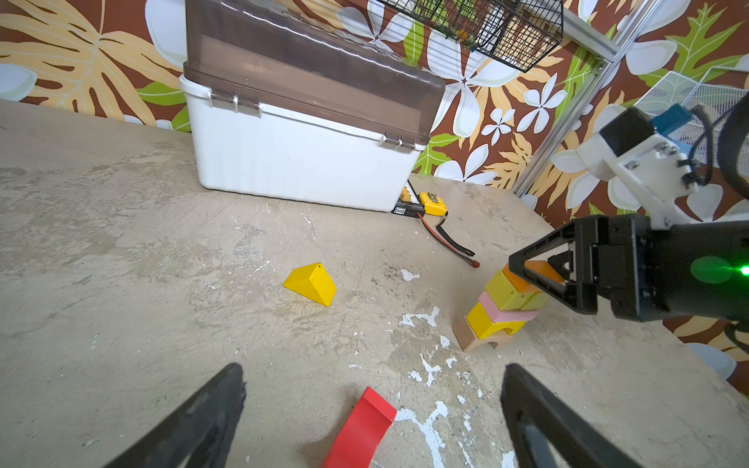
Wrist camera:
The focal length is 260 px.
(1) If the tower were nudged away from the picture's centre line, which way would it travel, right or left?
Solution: right
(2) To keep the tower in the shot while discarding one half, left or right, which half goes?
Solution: left
